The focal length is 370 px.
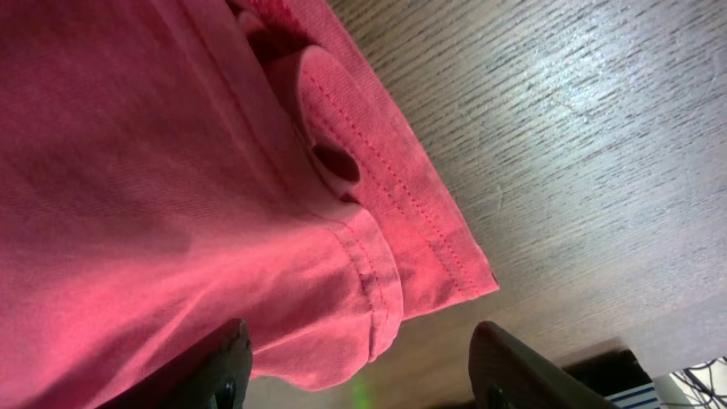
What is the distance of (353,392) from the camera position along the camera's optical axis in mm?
227

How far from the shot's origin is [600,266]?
17.0 centimetres

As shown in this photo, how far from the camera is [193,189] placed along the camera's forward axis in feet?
0.348

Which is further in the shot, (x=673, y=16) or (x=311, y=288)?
(x=311, y=288)

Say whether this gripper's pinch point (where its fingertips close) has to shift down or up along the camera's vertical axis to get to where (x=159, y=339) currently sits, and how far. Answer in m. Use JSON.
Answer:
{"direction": "down", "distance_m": 0.021}

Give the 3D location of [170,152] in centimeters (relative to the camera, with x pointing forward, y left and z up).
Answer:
(10.0, 5.2, 1.4)

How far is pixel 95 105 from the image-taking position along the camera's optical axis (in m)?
0.091

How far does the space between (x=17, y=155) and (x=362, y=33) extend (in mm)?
95

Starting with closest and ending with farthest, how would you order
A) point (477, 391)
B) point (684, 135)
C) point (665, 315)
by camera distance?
point (477, 391), point (684, 135), point (665, 315)

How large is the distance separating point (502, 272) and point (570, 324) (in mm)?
71

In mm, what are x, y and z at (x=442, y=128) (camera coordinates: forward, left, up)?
(116, -26, 23)

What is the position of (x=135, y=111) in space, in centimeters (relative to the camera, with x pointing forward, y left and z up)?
(9.4, 5.8, 2.3)

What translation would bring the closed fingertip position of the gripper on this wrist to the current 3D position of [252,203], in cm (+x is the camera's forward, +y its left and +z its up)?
(1.6, 3.2, 3.5)

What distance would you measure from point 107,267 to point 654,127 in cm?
18.7

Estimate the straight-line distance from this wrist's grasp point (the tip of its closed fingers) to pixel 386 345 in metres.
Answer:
0.087

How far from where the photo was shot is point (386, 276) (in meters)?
0.147

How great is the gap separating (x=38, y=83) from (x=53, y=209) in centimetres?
3.6

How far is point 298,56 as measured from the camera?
9.1 centimetres

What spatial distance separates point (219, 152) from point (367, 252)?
64 millimetres

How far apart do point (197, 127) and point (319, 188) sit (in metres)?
0.037

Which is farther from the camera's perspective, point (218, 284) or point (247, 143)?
point (218, 284)

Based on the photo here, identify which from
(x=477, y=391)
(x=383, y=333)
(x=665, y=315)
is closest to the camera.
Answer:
(x=477, y=391)

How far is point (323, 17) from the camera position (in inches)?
3.59

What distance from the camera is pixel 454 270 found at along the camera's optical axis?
0.148 metres

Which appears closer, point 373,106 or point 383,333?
point 373,106

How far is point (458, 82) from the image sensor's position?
0.107 m

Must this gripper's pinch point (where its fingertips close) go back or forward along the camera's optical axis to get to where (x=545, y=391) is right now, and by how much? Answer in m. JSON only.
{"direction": "back", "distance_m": 0.035}
